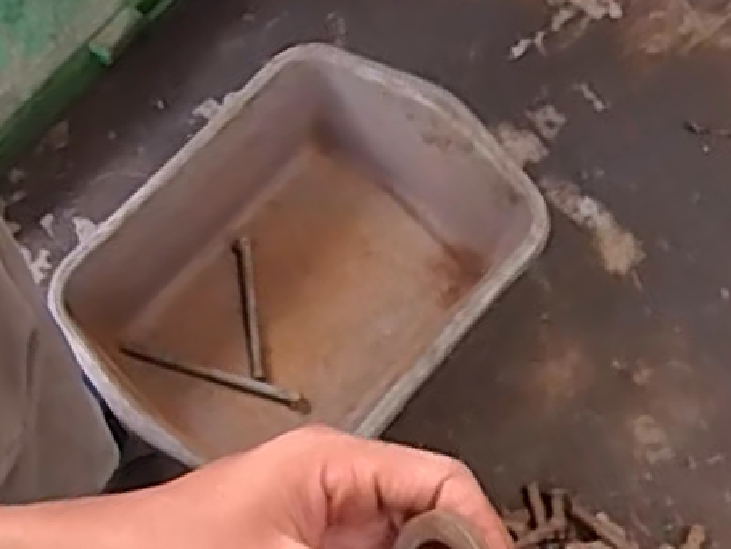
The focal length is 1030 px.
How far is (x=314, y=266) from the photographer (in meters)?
0.926

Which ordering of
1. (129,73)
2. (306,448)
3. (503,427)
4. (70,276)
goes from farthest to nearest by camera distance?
(129,73) > (503,427) > (70,276) > (306,448)

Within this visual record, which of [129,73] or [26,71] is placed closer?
[26,71]

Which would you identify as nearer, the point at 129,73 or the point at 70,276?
the point at 70,276

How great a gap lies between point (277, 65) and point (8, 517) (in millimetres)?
590

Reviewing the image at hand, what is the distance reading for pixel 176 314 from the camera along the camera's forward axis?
2.936 feet

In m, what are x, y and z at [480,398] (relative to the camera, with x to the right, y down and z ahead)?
(0.093, 0.102, 0.863)

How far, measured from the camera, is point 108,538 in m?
0.303

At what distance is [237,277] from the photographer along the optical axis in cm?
89.7

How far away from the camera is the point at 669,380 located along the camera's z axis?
2.905 ft

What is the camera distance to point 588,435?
86.4 cm

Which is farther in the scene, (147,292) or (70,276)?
(147,292)

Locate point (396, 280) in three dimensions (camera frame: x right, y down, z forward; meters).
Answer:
(0.026, 0.006, 0.915)

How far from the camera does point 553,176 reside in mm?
963

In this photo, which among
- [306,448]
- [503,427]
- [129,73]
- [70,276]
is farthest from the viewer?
[129,73]

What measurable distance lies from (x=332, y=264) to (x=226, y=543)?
63.7cm

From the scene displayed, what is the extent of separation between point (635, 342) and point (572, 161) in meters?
0.179

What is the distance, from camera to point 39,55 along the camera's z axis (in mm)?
903

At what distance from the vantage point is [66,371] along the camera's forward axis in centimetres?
59.1

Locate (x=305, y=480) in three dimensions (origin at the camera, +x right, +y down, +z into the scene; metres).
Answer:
(-0.018, 0.060, 0.301)

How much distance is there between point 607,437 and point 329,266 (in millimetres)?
274

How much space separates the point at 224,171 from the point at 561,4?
39.2cm

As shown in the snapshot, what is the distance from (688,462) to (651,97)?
342 mm
